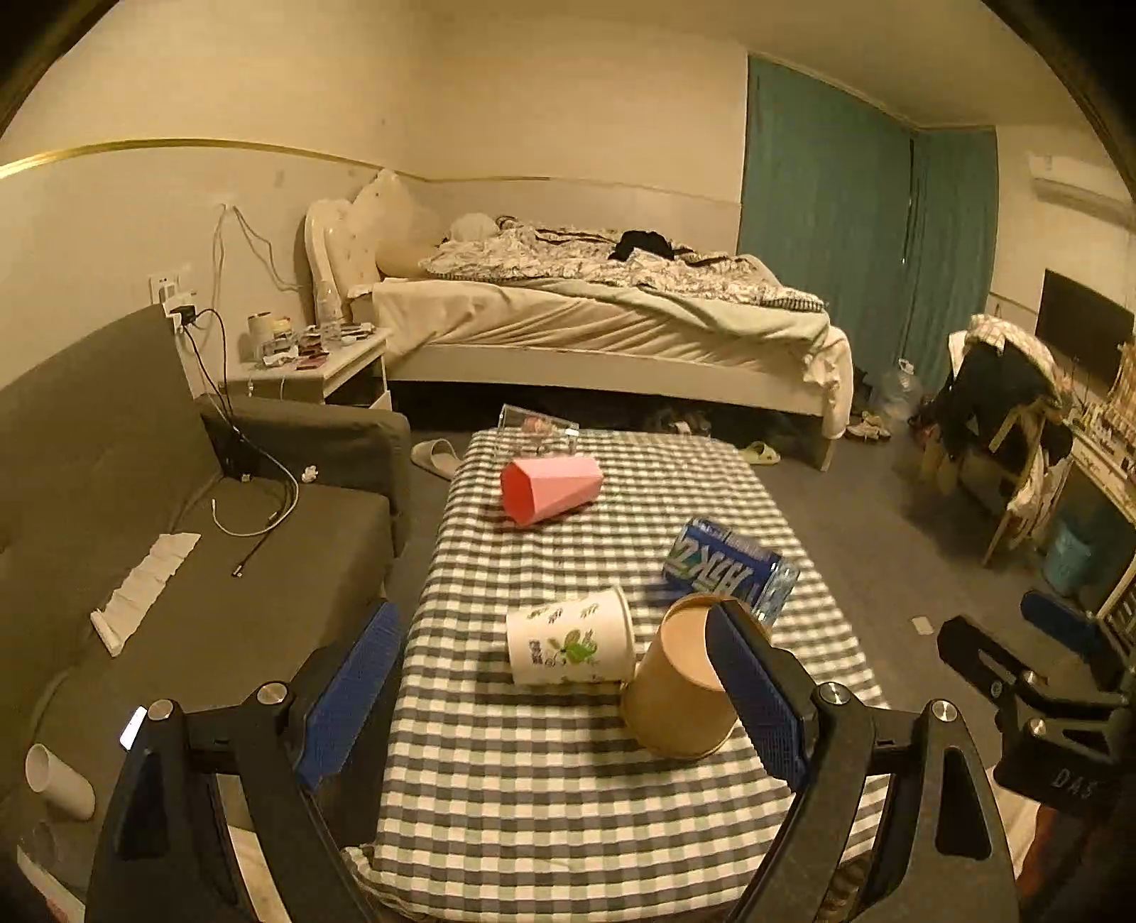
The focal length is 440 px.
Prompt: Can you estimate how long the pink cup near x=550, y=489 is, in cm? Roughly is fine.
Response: 11 cm

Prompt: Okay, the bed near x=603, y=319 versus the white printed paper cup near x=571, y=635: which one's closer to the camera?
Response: the white printed paper cup

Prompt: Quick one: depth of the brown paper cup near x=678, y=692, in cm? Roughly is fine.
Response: 22 cm

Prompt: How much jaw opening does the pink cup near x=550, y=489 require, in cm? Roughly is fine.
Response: 6 cm

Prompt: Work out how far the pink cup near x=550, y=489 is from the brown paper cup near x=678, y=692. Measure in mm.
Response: 250 mm

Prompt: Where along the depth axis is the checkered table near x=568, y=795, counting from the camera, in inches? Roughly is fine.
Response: 9 in

